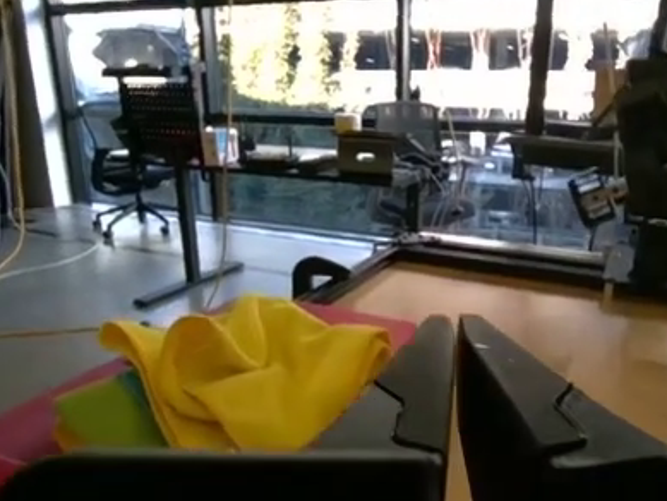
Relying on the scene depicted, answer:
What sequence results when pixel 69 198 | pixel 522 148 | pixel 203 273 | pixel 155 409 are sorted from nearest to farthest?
pixel 155 409, pixel 522 148, pixel 203 273, pixel 69 198

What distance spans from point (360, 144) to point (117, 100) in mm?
1186

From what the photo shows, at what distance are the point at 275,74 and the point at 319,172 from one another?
2.042m

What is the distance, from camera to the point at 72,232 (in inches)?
173.33

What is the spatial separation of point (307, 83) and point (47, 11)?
2.312 m

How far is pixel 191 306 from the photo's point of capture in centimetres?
296.3

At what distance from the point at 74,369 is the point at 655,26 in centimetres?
236.1

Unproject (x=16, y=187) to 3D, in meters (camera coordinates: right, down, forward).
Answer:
(-2.336, -0.467, 4.448)

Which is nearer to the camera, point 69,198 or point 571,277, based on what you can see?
point 571,277

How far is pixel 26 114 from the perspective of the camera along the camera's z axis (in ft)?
14.870

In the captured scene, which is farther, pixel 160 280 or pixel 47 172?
pixel 47 172

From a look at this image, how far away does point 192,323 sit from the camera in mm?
345

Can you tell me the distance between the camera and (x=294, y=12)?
3.852 meters

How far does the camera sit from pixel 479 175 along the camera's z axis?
3314 millimetres

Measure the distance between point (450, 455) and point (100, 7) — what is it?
498.3 centimetres

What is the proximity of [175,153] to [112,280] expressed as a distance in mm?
1171

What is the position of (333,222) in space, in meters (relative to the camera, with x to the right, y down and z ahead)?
(0.015, -0.204, 4.050)

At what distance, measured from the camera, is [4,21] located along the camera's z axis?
415.4 centimetres

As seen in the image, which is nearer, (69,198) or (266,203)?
(266,203)

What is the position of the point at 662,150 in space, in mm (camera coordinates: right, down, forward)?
(320, -98, 501)

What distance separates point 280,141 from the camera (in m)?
4.069

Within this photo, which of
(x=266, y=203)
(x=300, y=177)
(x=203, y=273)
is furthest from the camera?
(x=266, y=203)

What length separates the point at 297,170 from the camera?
2.310 m
